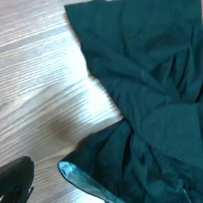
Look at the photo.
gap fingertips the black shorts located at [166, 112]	26.4 centimetres
